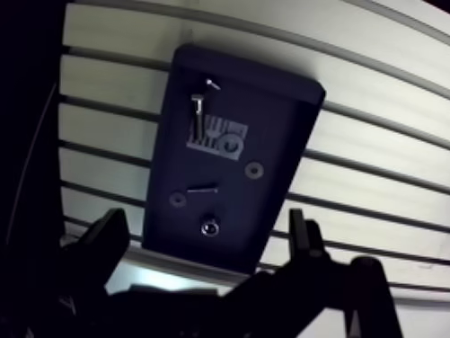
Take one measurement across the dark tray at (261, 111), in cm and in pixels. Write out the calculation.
True span ~ 12.7 cm
Edge pixels: (157, 143), (291, 180)
Span in the image = sqrt((291 - 157)**2 + (180 - 143)**2) = 139 px
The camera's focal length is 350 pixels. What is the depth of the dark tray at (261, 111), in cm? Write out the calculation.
Distance from the camera = focal length * true span / span in the image = 350 * 12.7 / 139 = 32.0 cm
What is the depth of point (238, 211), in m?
0.348
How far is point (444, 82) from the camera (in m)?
0.291
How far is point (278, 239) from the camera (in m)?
0.377
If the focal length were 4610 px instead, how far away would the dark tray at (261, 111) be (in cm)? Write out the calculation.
Distance from the camera = focal length * true span / span in the image = 4610 * 12.7 / 139 = 421.2 cm
